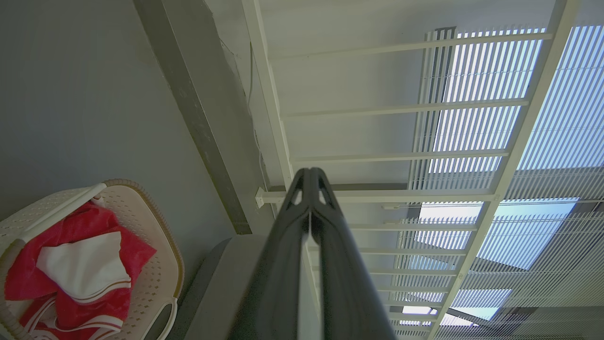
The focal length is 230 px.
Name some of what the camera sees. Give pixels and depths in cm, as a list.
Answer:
- basket (156, 246): 44.1 cm

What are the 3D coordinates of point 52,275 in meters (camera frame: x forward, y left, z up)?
(0.309, 0.356, -0.162)

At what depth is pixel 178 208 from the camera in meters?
0.65

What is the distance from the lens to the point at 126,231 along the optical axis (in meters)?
0.40

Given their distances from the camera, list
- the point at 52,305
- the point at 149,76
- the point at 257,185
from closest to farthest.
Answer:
the point at 52,305
the point at 149,76
the point at 257,185

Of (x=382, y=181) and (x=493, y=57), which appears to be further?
(x=382, y=181)

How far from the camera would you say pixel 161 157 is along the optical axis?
0.59 metres

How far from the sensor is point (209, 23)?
72.3 centimetres

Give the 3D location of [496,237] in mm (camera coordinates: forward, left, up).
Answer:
(1166, -1021, -393)

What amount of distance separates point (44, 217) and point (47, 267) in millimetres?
125

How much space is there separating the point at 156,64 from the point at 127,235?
0.43m

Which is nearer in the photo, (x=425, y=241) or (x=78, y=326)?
(x=78, y=326)

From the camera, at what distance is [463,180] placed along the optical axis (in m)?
0.95

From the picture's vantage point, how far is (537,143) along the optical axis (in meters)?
0.94

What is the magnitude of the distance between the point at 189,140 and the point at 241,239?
34.5 centimetres

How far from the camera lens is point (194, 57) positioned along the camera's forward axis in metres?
0.64

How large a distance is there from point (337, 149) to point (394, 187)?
337 mm

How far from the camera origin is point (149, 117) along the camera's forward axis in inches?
22.20
